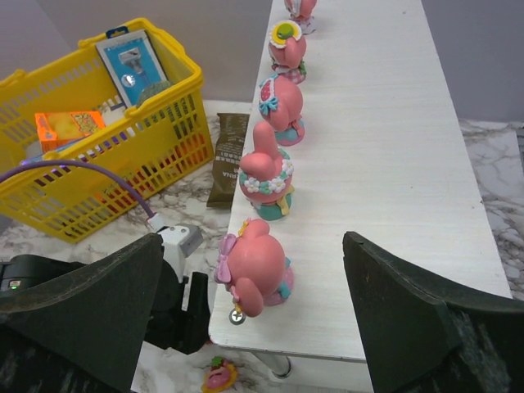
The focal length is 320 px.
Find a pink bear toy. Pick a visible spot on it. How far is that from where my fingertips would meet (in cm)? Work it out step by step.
Where the fingertips would meet: pixel (251, 240), depth: about 14.9 cm
Pink bear toy: pixel (254, 269), depth: about 18.5 cm
Ahead = object depth - fingertip depth = 18.5 - 14.9 = 3.6 cm
Right of the fingertips: about 0.0 cm
Down from the fingertips: about 2.2 cm
Total distance = sqrt(ahead^2 + right^2 + down^2) = sqrt(3.6^2 + 0.0^2 + 2.2^2) = 4.2 cm
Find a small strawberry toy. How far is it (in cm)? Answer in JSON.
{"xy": [223, 374], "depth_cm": 47.5}
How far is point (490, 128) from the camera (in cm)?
71.7
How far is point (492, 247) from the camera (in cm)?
22.4
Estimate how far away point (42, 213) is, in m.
0.601
